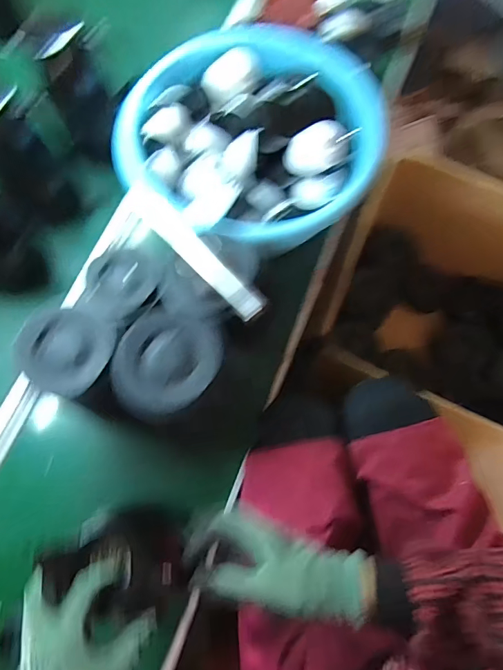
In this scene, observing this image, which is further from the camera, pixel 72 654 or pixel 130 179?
pixel 130 179

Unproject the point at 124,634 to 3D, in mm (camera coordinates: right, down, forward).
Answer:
(-114, 267, 378)

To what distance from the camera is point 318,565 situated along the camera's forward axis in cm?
37.8

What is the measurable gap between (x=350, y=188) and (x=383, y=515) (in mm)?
467

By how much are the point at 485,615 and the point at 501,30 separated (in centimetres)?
127.7

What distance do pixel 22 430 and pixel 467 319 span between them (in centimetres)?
105.0

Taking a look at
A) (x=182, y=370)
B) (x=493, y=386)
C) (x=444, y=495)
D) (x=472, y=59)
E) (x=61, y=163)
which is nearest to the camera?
(x=182, y=370)

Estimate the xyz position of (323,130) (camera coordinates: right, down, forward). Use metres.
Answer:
(0.102, -0.290, 0.602)

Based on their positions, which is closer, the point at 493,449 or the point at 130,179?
the point at 130,179

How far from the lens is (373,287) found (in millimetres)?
1141

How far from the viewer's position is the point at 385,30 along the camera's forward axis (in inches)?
31.92

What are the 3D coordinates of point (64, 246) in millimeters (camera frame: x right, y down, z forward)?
(-331, -156, 750)

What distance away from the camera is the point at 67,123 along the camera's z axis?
675mm

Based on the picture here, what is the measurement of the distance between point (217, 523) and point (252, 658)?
19.8 centimetres

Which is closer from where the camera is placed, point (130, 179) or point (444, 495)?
point (444, 495)

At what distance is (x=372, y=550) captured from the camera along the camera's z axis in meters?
0.585

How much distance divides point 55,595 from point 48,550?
46 mm

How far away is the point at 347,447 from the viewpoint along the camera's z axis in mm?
594

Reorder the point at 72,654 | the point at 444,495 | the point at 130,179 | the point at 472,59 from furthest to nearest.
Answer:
1. the point at 472,59
2. the point at 130,179
3. the point at 444,495
4. the point at 72,654

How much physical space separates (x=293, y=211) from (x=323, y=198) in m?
0.055

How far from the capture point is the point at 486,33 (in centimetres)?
109.9

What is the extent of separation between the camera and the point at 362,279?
44.58 inches

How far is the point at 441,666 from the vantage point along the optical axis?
0.333 meters
